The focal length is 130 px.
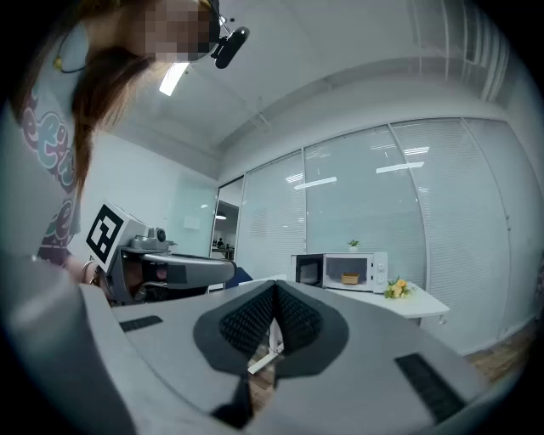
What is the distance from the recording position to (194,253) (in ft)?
6.95

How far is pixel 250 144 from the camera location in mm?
2313

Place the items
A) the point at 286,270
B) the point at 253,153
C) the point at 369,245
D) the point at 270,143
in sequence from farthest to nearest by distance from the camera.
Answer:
the point at 253,153 > the point at 270,143 > the point at 286,270 > the point at 369,245

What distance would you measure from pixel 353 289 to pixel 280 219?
1047mm

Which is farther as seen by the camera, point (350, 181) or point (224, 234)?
point (224, 234)

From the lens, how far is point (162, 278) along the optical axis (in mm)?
104

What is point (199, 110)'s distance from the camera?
1.91m

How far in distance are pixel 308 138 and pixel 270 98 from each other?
3.425ft

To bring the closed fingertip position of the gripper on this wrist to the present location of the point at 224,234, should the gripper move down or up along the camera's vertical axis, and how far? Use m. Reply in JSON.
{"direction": "down", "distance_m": 0.286}

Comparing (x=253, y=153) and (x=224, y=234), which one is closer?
(x=253, y=153)

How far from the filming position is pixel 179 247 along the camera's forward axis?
1.93 meters

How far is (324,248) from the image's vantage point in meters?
1.15

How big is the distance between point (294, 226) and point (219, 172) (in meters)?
2.37

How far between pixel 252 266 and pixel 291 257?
1.15 m

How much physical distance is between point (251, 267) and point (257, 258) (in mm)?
168

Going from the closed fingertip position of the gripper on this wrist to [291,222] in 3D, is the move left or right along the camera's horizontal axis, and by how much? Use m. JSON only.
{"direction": "right", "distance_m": 0.212}

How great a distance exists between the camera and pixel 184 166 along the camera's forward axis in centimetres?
217.5

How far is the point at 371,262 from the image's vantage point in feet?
2.13

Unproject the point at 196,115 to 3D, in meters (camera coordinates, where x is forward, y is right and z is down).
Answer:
(1.985, -1.576, -2.109)

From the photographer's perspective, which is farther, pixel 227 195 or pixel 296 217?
pixel 227 195

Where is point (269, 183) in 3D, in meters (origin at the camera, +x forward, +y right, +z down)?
(1.791, -0.066, -0.481)

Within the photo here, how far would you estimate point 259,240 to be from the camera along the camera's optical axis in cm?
164.9

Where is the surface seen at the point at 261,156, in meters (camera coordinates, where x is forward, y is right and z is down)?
(2.006, -0.203, -1.012)

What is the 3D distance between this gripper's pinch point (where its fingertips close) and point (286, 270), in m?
1.34

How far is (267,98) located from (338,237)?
2.33 meters

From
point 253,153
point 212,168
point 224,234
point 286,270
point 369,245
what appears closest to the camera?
point 369,245

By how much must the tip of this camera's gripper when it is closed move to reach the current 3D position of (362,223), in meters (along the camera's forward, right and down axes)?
(0.886, 0.782, -0.007)
